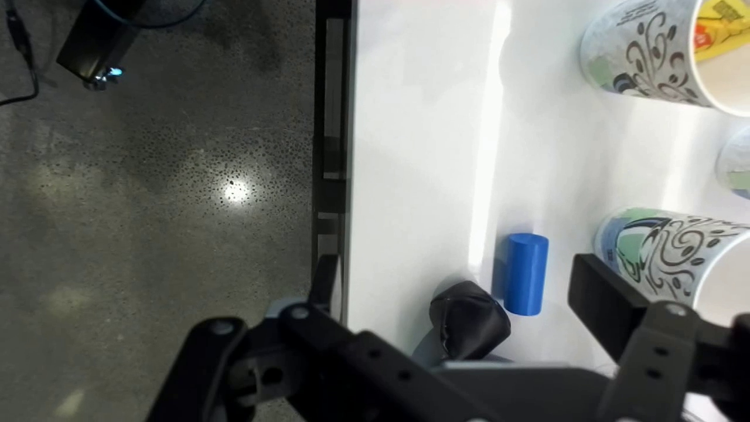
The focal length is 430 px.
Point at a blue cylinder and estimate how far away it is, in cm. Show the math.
Location: (527, 276)
Endpoints: (523, 315), (528, 233)
Size in the image = sqrt((528 - 523)^2 + (315 - 233)^2) = 82 px
Physical size ≈ 6.9 cm
Depth = focal length * physical size / size in the image = 430 * 6.9 / 82 = 36.2 cm
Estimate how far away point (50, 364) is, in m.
1.214
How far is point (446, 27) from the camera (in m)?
0.303
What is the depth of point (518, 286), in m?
0.354
